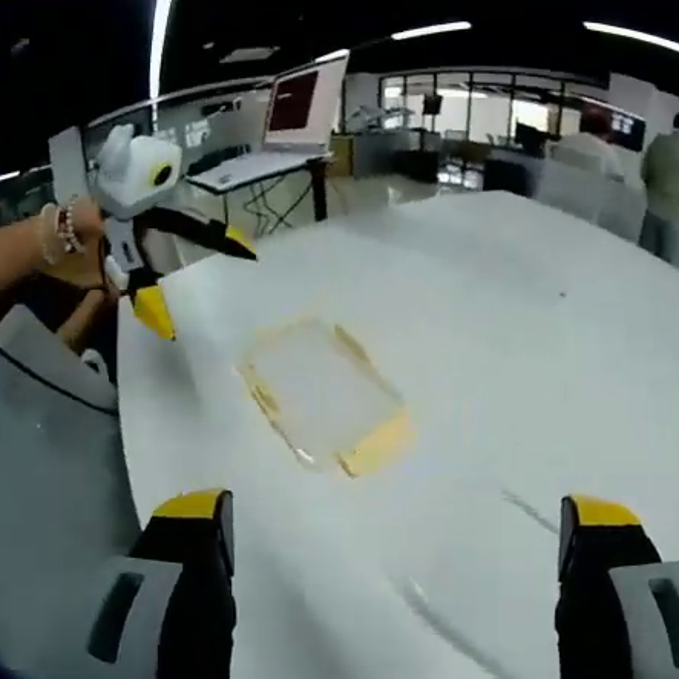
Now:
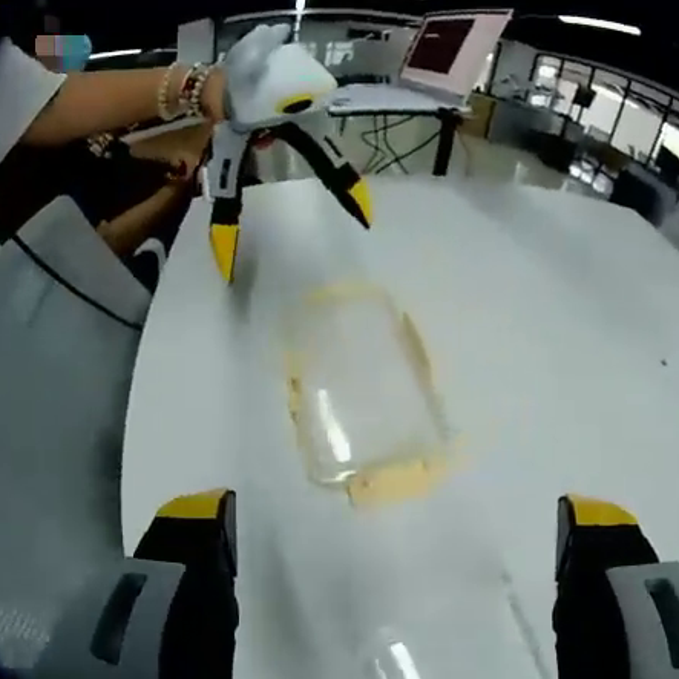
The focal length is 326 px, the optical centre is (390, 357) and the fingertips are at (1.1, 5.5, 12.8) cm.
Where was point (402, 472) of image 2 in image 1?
[377, 437]
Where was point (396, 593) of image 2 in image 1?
[400, 539]
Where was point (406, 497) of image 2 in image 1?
[387, 460]
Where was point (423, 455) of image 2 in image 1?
[389, 420]
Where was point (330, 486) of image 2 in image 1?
[319, 465]
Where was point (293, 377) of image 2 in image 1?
[263, 396]
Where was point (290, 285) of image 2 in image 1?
[229, 336]
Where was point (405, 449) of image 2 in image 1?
[372, 420]
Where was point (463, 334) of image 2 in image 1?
[387, 328]
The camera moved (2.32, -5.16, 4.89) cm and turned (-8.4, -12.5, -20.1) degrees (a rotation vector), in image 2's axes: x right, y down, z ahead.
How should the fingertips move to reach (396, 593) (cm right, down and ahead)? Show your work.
Same point in image 1: (400, 539)
Lens distortion: too large to triangulate
Depth ≈ 16.2 cm
Right of the camera ≈ 0.3 cm
Down from the camera ≈ 14.5 cm
Offset = (right, down, depth) − fingertips = (0.3, 14.5, 16.2) − (1.1, 5.5, 12.8) = (-0.8, 9.0, 3.4) cm
Between the fingers? no
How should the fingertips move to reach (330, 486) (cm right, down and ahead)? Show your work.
Same point in image 1: (319, 465)
Lens distortion: small
With the camera's turn undone = (319, 465) rotated by (8.4, 12.5, 20.1) degrees = (369, 396)
Shift in y = 396 − 486 = -90 px
Pixels from centre = 396 − 357 = 39 px
Depth = (focal length × move down − pixels from centre × move ahead) / shift = (326 × (-5.16) − 39 × 4.89) / (-90) = (-1682.16 − 190.71) / (-90) = -1872.87 / (-90) = 20.8 cm
Right of the camera ≈ -4.1 cm
Down from the camera ≈ 8.8 cm
Offset = (right, down, depth) − fingertips = (-4.1, 8.8, 20.8) − (1.1, 5.5, 12.8) = (-5.2, 3.3, 8.0) cm
Between the fingers? no
